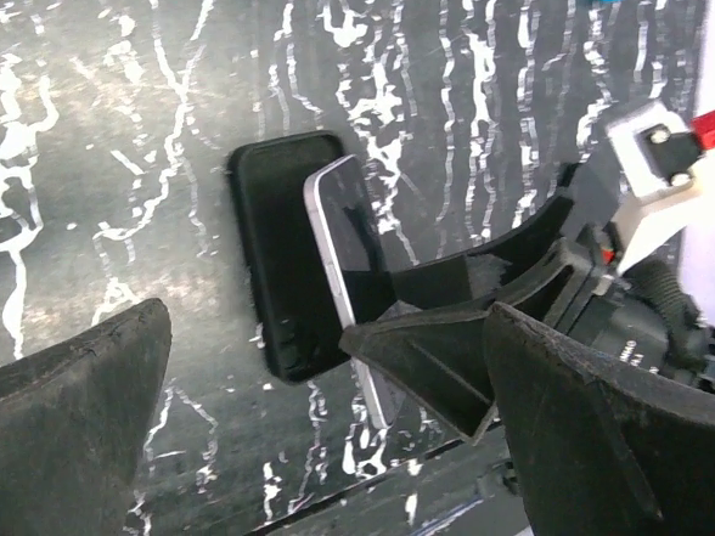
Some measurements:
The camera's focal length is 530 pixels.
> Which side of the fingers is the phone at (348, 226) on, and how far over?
Right 1 cm.
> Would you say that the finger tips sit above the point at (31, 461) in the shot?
Yes.
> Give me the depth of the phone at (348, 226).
28 cm.
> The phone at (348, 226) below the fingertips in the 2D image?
No.
